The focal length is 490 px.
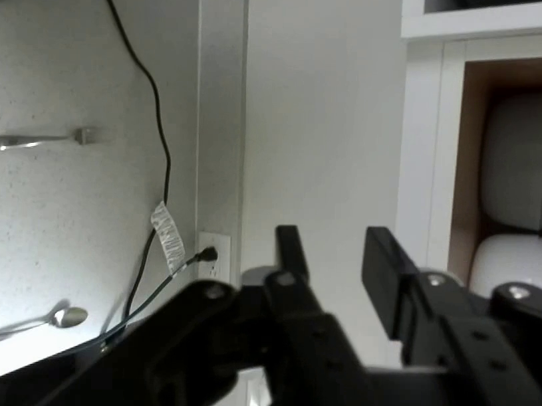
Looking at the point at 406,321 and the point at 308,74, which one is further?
the point at 308,74

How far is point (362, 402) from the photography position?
77mm

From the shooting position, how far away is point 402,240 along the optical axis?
0.482 metres

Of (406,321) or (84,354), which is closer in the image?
(406,321)

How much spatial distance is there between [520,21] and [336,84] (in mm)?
472

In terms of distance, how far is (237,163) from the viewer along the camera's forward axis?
3.100 ft

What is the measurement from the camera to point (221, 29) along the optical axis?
36.53 inches

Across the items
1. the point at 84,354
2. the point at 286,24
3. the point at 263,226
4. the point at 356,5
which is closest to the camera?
the point at 356,5

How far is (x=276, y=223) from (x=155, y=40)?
397 mm

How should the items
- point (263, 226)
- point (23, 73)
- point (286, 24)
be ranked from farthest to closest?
1. point (263, 226)
2. point (286, 24)
3. point (23, 73)

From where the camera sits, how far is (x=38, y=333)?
2.285 feet

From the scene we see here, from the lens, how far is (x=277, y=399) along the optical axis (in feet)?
0.298

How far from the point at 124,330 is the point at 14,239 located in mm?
279

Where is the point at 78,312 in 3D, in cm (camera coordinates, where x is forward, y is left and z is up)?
(74.6, 30.1, -17.2)

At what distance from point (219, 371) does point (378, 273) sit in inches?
2.57

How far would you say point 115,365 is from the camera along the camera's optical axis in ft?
0.302

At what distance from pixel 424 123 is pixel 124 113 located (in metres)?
0.528

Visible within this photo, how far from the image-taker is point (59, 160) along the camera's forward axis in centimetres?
70.1

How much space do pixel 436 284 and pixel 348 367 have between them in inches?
1.92

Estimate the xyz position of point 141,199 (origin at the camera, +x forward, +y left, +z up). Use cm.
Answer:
(85.8, 23.1, 0.6)

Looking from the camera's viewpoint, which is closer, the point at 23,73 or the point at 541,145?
the point at 541,145

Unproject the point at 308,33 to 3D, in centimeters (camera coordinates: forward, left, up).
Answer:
(86.1, -6.5, 29.8)

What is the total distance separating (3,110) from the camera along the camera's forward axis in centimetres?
61.8
